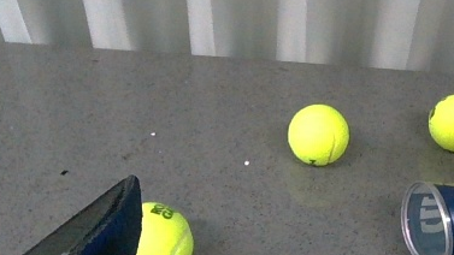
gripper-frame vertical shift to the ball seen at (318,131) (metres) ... 0.215 down
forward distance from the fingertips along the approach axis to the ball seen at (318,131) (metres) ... 0.342
